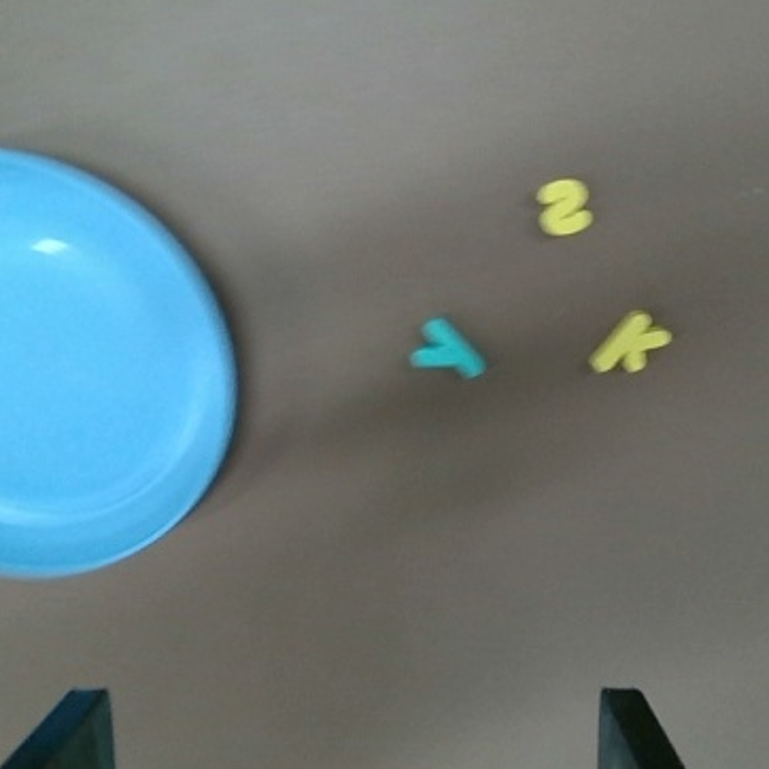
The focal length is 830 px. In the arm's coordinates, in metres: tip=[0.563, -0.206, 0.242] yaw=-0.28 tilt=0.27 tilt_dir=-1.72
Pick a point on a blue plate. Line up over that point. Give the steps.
Blue plate: pixel (1, 355)
Spot straight below the gripper: (368, 348)
Error right in the image ≈ -0.169 m
Error up in the image ≈ 0.005 m
Image right, in the arm's axes = (cos(yaw), sin(yaw)) = (cos(-0.28), sin(-0.28)) = (0.961, -0.276)
Image up, in the arm's axes = (-sin(yaw), cos(yaw)) = (0.276, 0.961)
Move = error right × image right + error up × image up = -0.169 × (0.961, -0.276) + 0.005 × (0.276, 0.961) = (-0.161, 0.051) m
Goal = tip + move = (0.563, -0.206) + (-0.161, 0.051) = (0.402, -0.155) m
Length of the move = √((-0.161)² + 0.051²) = 0.169 m
Lined up to begin with (within 0.02 m)? 0.169 ≥ 0.02, so no
